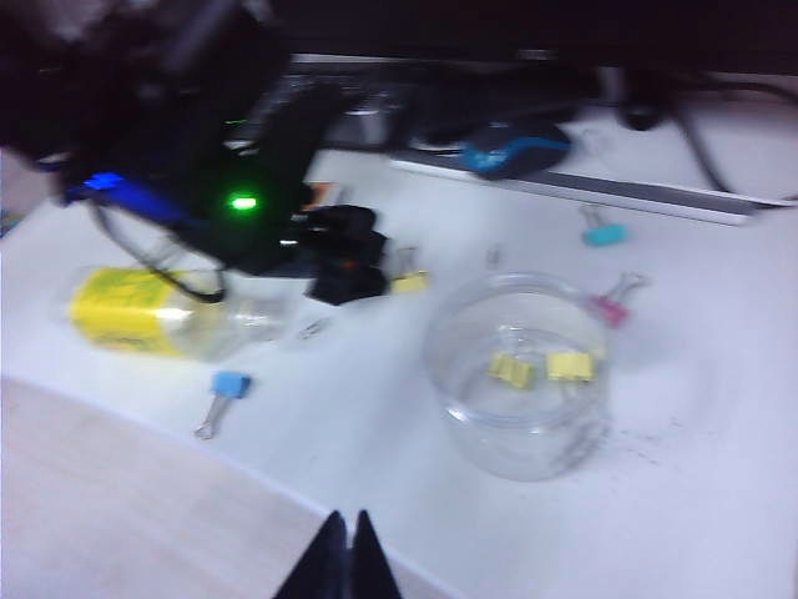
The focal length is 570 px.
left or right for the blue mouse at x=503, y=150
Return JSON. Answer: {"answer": "right"}
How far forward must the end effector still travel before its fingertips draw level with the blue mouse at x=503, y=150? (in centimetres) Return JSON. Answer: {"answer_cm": 39.0}
